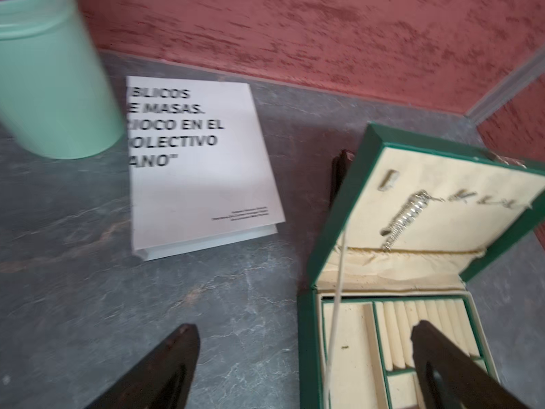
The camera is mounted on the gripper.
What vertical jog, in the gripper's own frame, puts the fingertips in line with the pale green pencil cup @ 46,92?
Up: 78 mm.

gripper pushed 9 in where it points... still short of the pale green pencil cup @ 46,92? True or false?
False.

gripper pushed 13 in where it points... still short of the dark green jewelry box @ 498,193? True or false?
False.

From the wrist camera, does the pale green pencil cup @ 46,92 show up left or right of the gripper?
Left.

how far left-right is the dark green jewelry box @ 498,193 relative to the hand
Right: 190 mm.

